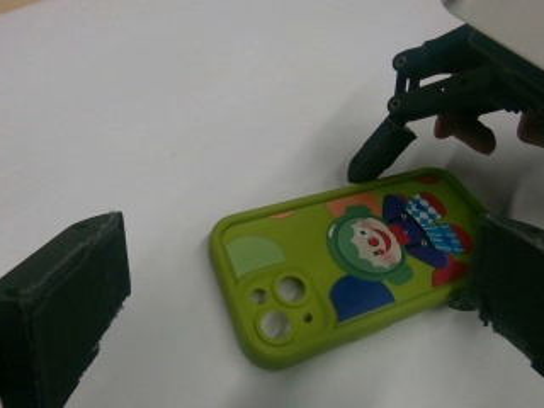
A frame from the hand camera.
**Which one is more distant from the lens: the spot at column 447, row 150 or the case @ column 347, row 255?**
Probably the spot at column 447, row 150.

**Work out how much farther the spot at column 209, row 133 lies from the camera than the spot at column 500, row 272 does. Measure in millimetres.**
It's 162 millimeters farther away.

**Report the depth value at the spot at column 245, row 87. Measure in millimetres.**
Roughly 283 millimeters.

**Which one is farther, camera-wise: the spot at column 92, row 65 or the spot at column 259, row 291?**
Farther: the spot at column 92, row 65

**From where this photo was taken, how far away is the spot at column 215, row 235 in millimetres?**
It's 177 millimeters away.

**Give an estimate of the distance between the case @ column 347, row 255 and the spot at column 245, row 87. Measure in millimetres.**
164 millimeters

